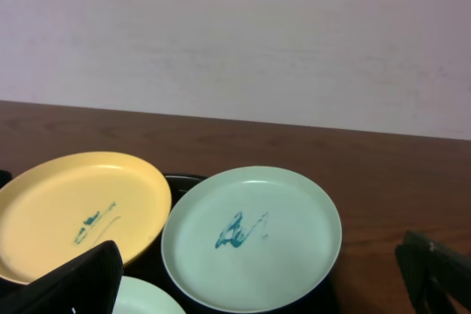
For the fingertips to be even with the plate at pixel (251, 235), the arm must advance 7 in.
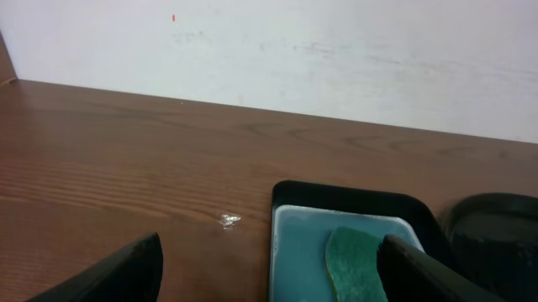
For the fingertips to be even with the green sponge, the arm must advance 5 in.
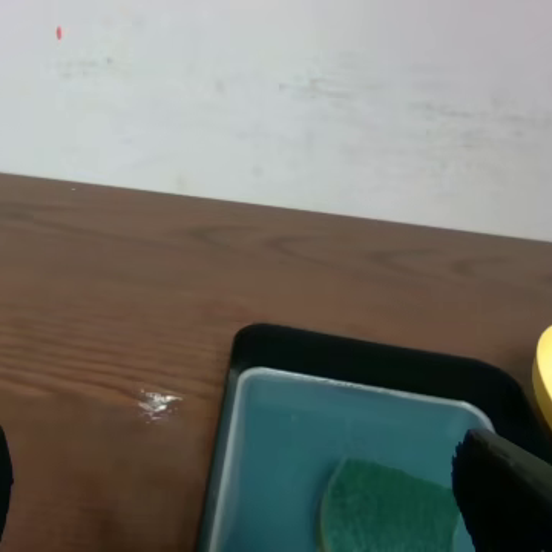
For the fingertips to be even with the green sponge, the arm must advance 4 in.
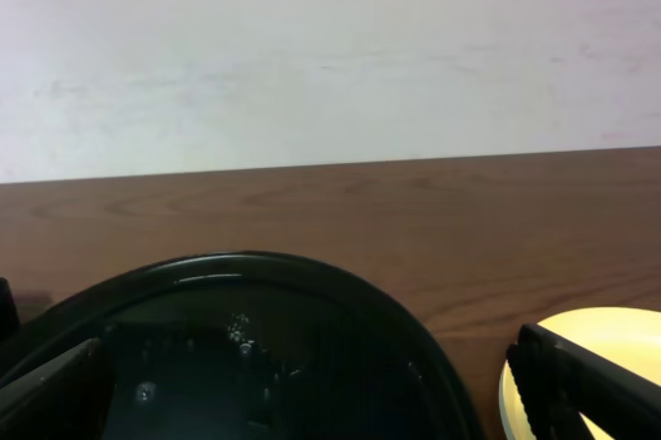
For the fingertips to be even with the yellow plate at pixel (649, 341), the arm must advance 6 in.
